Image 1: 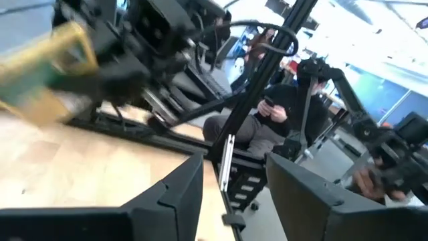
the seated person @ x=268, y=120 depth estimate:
1560mm
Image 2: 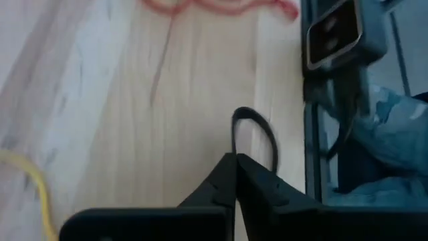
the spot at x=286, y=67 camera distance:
176mm
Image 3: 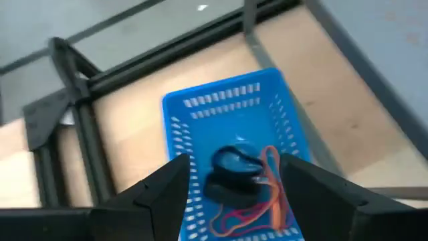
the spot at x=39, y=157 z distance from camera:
240mm
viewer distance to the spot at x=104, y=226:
38mm
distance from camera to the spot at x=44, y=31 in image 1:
2781mm
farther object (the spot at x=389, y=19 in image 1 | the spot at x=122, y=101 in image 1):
the spot at x=389, y=19 in image 1
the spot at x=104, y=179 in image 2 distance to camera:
110mm
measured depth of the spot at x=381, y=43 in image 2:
136mm
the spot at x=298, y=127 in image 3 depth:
175mm
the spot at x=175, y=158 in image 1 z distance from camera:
582mm
